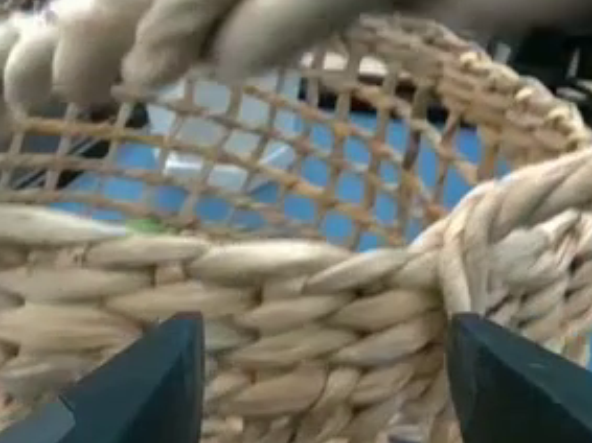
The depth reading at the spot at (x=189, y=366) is 90 millimetres.
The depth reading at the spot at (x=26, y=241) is 108 millimetres.
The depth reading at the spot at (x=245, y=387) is 119 millimetres.
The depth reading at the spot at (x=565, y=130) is 251 millimetres.
